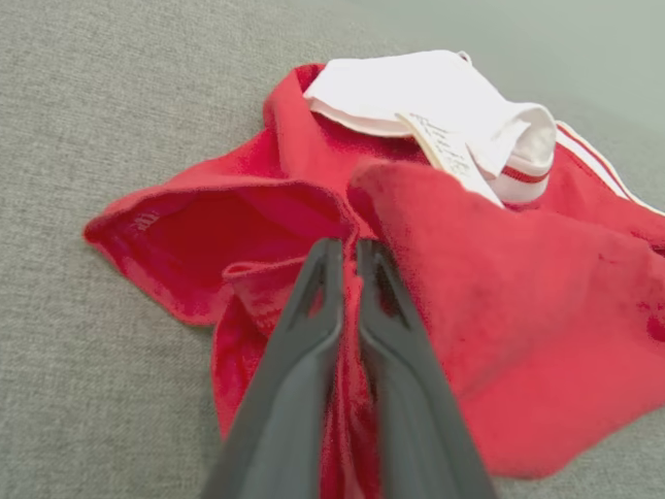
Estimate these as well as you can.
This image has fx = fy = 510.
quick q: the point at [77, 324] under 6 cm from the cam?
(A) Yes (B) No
B
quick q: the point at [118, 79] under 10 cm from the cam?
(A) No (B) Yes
A
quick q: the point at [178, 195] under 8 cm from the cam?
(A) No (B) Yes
A
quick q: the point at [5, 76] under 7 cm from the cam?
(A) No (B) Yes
A
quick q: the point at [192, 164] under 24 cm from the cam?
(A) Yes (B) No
A
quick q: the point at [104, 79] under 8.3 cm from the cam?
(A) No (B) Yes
A
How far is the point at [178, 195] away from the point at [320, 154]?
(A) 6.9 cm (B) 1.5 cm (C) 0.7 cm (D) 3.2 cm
A
